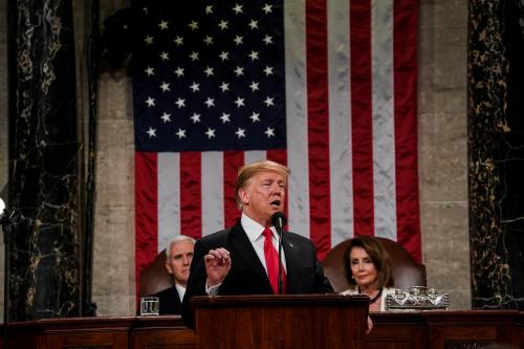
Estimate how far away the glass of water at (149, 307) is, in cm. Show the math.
Opposite edges: (149, 296), (149, 316)
True size ≈ 14.2 cm
Size in pixels = 316 - 296 = 20 px
Focal length ≈ 2170 px
Distance = focal length * true size / size in pixels = 2170 * 14.2 / 20 = 1540.7 cm
